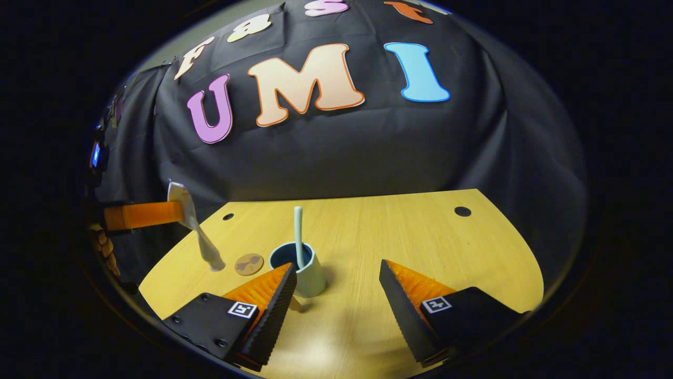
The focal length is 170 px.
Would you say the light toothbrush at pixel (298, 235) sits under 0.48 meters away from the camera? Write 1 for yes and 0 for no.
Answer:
1
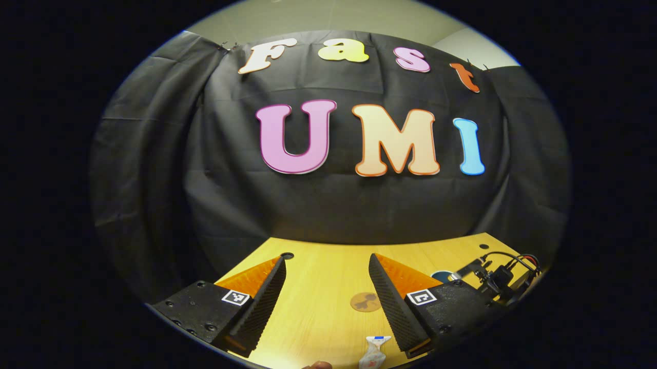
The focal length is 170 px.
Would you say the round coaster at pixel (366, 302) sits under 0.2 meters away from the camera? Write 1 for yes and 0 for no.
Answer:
0
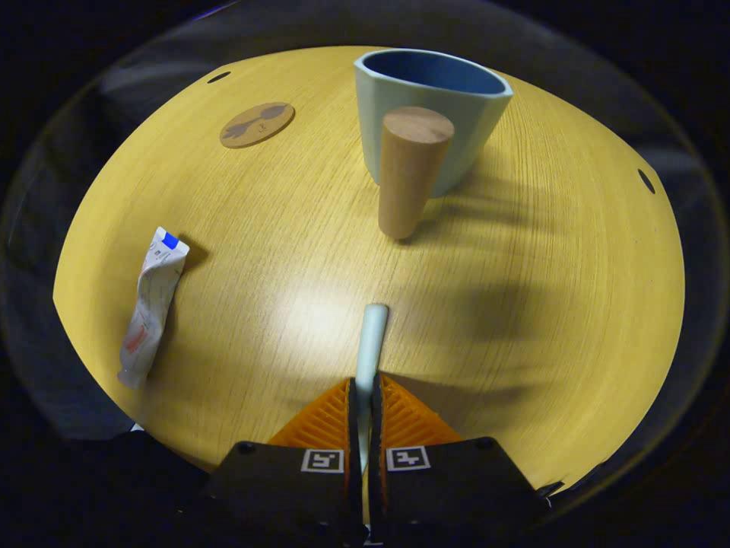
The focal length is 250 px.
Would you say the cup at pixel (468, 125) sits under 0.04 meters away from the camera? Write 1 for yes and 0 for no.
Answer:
0
